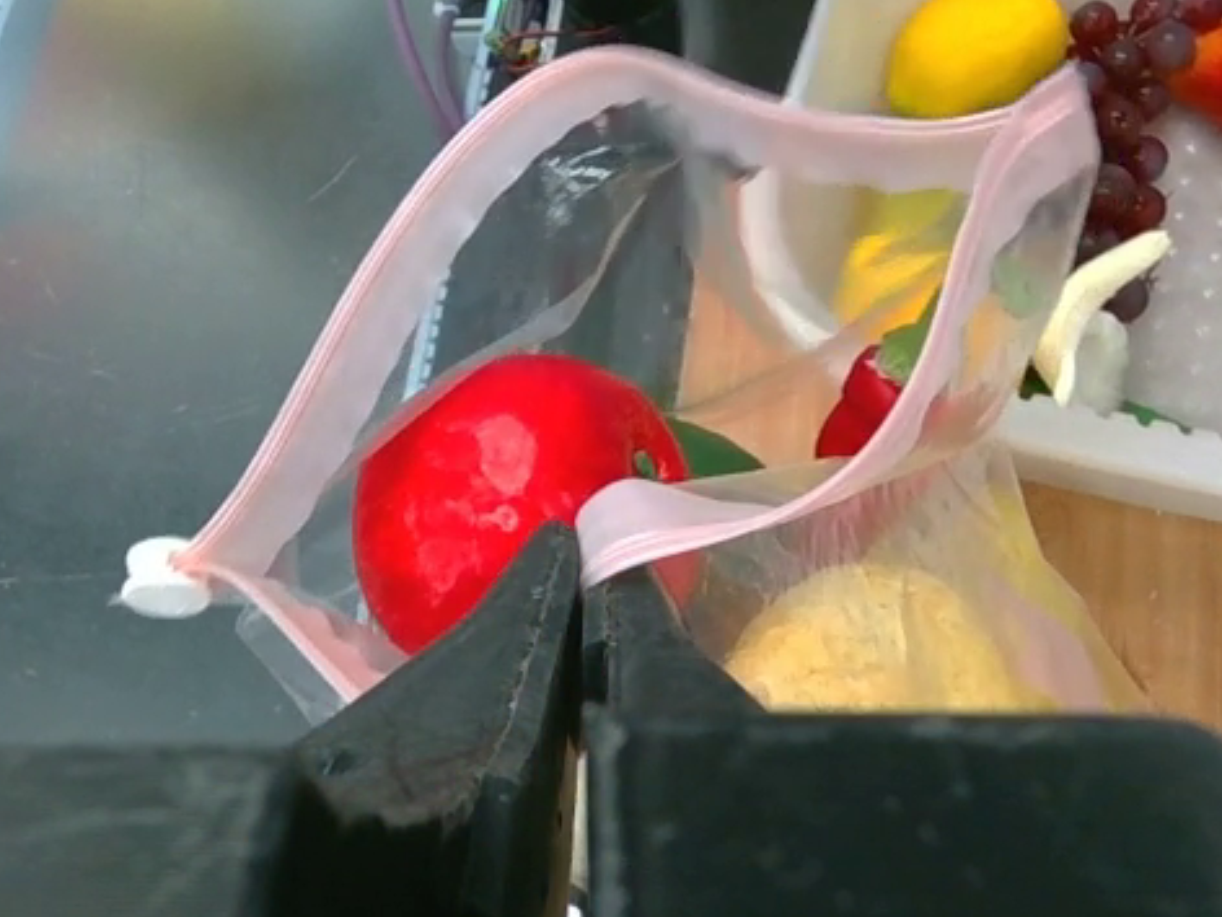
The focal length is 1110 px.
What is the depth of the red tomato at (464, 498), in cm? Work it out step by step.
Physical size: about 7.1 cm
Edge pixels: (358, 568), (633, 388)
Size in pixels = sqrt((633 - 358)^2 + (568 - 388)^2) = 329 px
Depth = focal length * physical size / size in pixels = 1110 * 7.1 / 329 = 24.0 cm
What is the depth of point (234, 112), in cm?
64.5
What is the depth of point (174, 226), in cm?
62.7
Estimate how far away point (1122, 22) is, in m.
0.507
